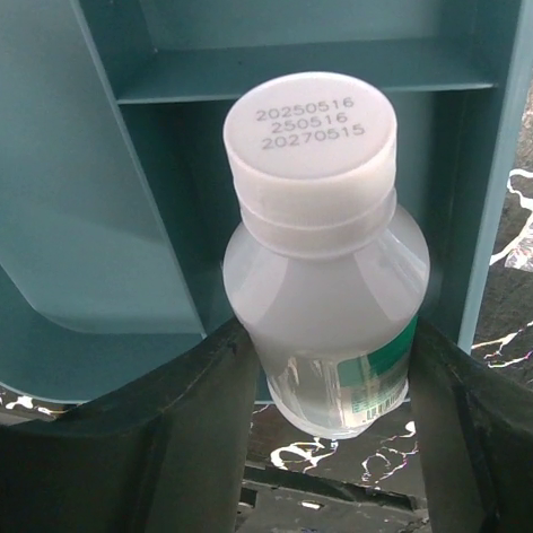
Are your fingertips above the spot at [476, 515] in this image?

yes

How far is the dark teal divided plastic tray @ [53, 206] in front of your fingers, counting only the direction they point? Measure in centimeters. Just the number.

2.4

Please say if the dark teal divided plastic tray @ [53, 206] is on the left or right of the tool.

left

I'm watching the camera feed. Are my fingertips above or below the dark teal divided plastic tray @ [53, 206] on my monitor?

below

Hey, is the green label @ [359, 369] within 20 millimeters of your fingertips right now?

no

